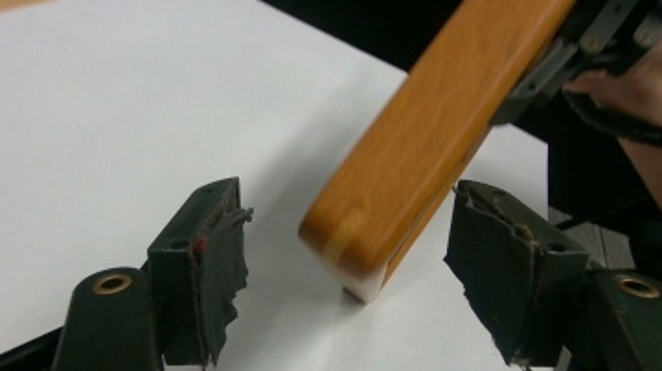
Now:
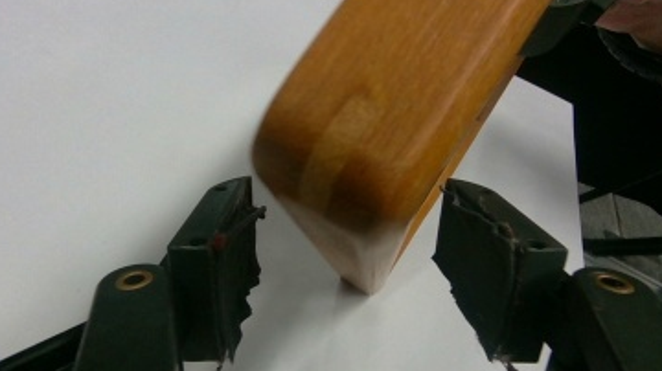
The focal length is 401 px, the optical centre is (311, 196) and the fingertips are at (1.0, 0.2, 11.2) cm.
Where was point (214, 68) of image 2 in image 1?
[231, 107]
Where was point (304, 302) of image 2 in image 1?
[299, 305]
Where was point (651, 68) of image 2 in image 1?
[606, 121]
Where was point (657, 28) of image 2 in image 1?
[609, 90]
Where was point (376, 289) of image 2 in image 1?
[372, 299]
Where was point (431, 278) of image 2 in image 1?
[434, 281]
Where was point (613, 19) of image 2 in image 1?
[576, 84]
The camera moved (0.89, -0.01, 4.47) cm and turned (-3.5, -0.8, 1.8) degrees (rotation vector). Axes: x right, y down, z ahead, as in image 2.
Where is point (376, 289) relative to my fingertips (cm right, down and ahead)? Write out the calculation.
Same point in image 1: (372, 299)
Lens distortion: small
With the camera's turn undone = (372, 299) rotated by (3.5, 0.8, -1.8) degrees = (380, 271)
Parallax in y = 271 - 289 = -18 px
Pixels from centre = 271 - 196 = 75 px
Depth = (focal length · move down - pixels from centre · move ahead) / parallax = (401 · (-0.01) - 75 · 4.47) / (-18) = (-4.01 - 335.25) / (-18) = -339.26 / (-18) = 18.8 cm
Right of the camera = (x - centre x) · depth / focal length = (376 - 311) · 18.8 / 401 = 3.0 cm
Down from the camera = (y - centre y) · depth / focal length = (289 - 196) · 18.8 / 401 = 4.4 cm
From the fingertips = (right, down, depth) - fingertips = (3.0, 4.4, 18.8) - (1.0, 0.2, 11.2) = (2.0, 4.2, 7.6) cm
If I closed now, would that point be between the fingertips? no
